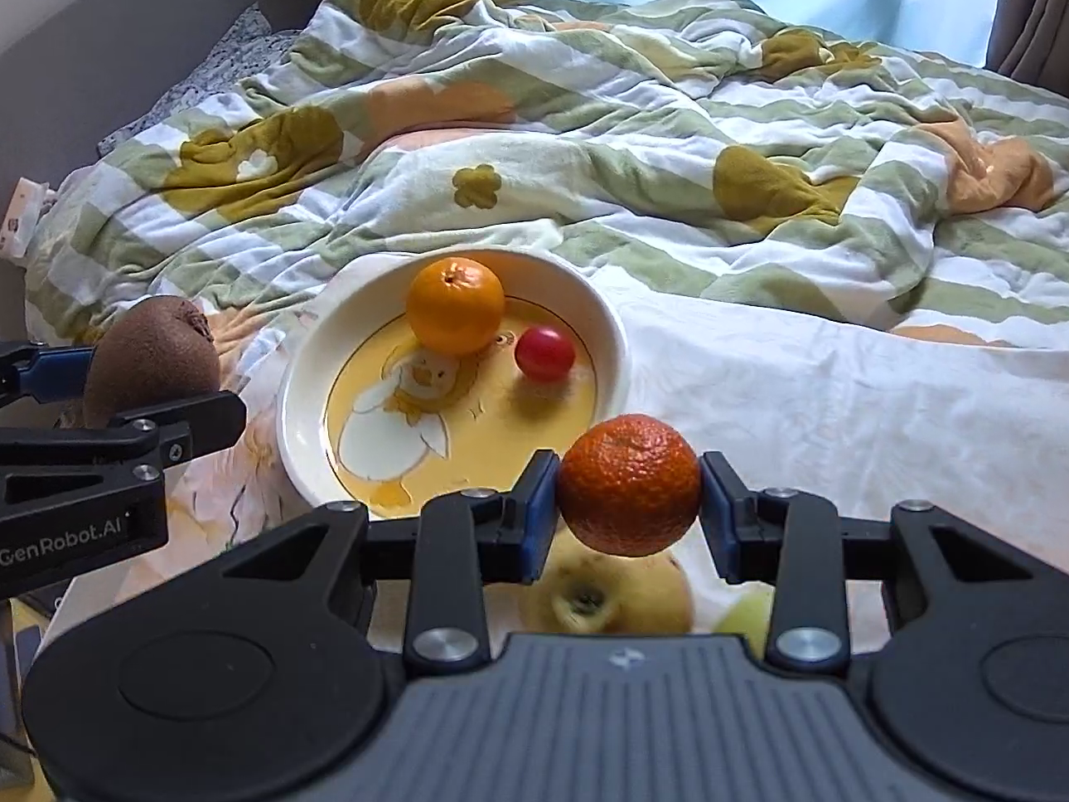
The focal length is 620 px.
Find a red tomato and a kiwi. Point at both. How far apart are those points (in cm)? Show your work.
Red tomato: pixel (544, 353), depth ~ 32.3 cm
Kiwi: pixel (158, 353), depth ~ 15.2 cm
Gap in the image plane ~ 10.4 cm
Depth gap = 32.3 - 15.2 = 17.1 cm
Straight-line distance = sqrt(gap in the image plane**2 + depth gap**2) = sqrt(10.4**2 + 17.1**2) = 20.0 cm
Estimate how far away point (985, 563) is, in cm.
7.2
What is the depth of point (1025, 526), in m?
0.26
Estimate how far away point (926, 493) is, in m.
0.28
